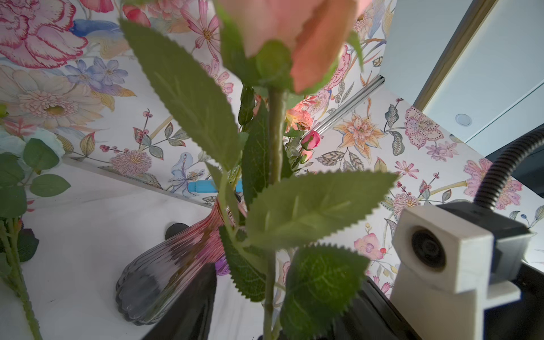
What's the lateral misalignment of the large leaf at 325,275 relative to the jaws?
right by 18 mm
